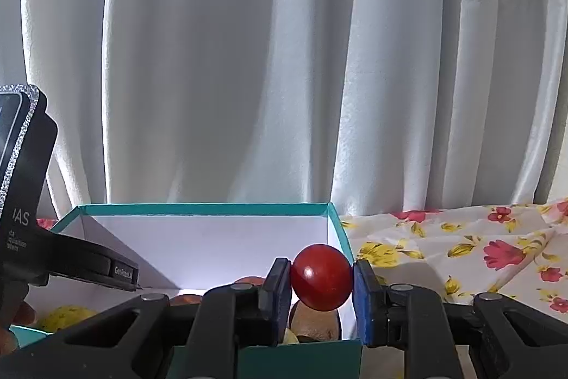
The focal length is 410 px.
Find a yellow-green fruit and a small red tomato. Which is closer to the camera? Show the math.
Yellow-green fruit: pixel (68, 312), depth ≈ 29.6 cm
Small red tomato: pixel (321, 275), depth ≈ 13.3 cm
Comparison: 13.3 < 29.6
Closer: small red tomato
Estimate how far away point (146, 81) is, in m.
0.504
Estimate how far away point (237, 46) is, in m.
0.529
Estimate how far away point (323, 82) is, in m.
0.566
